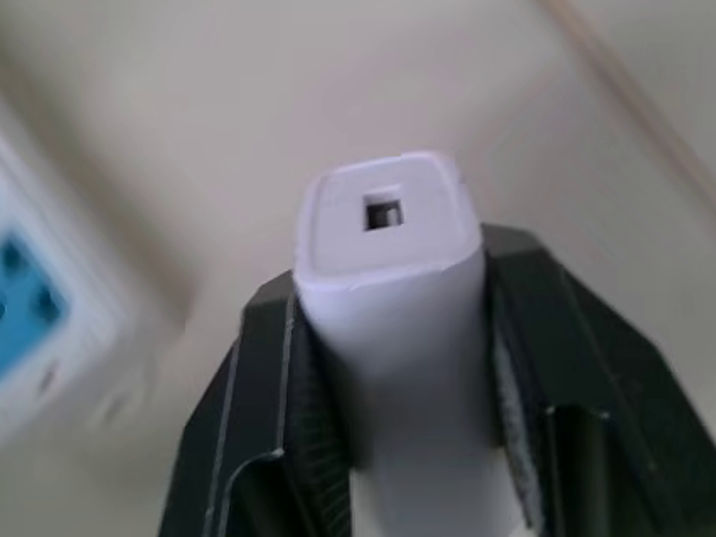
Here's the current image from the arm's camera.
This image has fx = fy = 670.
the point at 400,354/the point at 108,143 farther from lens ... The point at 108,143
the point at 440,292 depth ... 7.4 centimetres
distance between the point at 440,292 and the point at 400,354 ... 0.9 centimetres
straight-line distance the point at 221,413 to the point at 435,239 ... 3.0 centimetres
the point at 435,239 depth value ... 7.6 centimetres
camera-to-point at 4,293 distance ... 18.2 centimetres
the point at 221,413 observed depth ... 6.6 centimetres
